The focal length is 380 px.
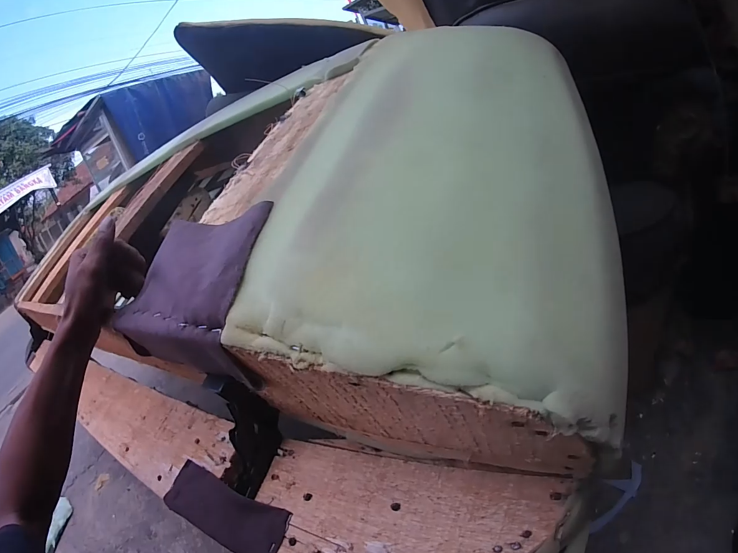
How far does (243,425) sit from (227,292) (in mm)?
143

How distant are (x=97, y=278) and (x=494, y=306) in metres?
0.362

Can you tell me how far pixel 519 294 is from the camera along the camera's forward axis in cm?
18.5

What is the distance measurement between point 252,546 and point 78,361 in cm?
25.9

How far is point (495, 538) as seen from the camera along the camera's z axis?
0.210 m

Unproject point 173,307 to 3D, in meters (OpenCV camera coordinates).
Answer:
(-0.154, 0.023, 0.274)

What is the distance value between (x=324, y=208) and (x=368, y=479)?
213mm

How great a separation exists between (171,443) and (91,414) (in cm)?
26.2

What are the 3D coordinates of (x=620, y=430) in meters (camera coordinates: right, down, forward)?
(0.139, 0.075, 0.159)

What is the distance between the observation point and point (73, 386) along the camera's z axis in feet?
0.977

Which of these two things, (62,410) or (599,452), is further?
(62,410)

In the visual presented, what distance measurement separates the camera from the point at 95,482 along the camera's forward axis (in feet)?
3.331

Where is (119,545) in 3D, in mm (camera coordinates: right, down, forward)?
(-717, 829, 762)

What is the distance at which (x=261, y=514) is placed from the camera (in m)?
0.283

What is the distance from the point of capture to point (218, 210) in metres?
0.377

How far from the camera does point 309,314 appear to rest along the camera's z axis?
0.694 feet

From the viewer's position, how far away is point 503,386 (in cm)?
16.7

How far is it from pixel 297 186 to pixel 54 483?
15.18 inches

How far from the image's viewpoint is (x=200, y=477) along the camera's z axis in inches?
13.31
